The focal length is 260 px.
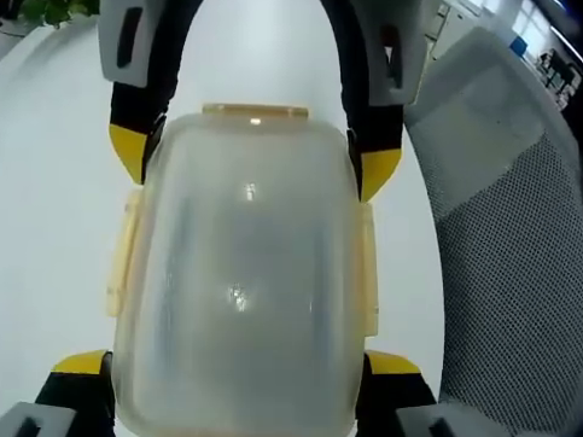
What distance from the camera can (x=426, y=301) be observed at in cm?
18.3

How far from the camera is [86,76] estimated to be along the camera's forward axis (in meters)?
0.249

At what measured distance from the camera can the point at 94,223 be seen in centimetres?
16.7

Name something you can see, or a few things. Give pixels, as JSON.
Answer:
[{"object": "clear plastic food container", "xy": [242, 283]}, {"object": "white round table", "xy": [11, 210]}, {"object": "grey mesh chair", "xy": [519, 257]}]

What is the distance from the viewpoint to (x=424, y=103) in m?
0.263

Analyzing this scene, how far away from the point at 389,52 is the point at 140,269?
0.495 feet

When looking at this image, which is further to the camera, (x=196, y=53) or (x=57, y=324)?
(x=196, y=53)

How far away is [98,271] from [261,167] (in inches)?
5.81

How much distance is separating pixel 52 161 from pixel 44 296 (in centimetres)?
15.5

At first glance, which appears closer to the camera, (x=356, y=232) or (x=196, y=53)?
(x=356, y=232)

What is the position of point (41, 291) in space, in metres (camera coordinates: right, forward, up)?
(-0.212, 0.133, -0.060)

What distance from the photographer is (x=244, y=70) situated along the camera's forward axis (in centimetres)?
26.6

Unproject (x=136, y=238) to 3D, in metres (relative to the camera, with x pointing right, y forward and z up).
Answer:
(-0.080, 0.116, -0.010)

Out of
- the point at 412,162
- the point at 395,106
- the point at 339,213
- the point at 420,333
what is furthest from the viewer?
the point at 412,162

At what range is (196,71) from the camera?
25.8 cm

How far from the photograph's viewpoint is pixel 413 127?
284 mm

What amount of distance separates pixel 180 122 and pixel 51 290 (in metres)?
0.178

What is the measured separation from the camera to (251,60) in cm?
27.7
